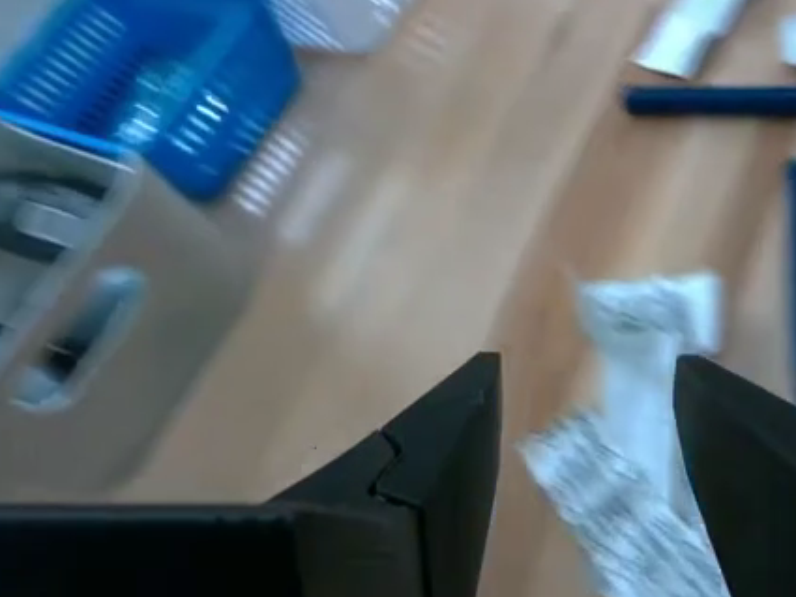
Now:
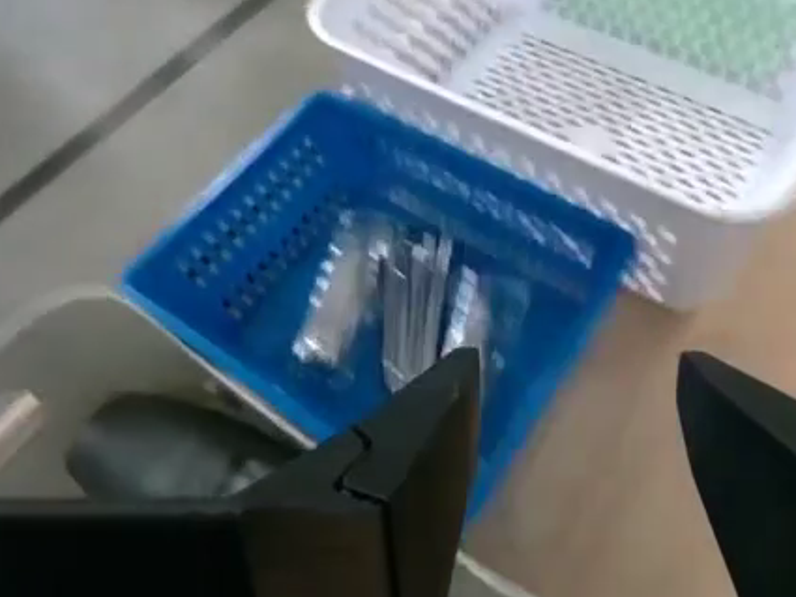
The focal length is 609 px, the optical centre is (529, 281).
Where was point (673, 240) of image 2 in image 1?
out of view
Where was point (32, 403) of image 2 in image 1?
out of view
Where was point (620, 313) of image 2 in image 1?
[325, 70]
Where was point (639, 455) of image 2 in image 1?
[324, 147]
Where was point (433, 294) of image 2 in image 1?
hidden
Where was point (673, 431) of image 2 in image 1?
[348, 127]
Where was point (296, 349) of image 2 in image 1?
hidden
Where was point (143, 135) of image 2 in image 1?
hidden
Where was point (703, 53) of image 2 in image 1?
out of view
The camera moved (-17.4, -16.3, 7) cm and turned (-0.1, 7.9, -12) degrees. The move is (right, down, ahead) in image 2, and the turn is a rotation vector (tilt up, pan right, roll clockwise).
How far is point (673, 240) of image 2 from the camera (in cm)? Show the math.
In image 1: out of view, so can't triangulate
Depth ≈ 20.4 cm
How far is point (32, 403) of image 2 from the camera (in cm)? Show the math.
In image 1: out of view, so can't triangulate
Depth ≈ 18.8 cm
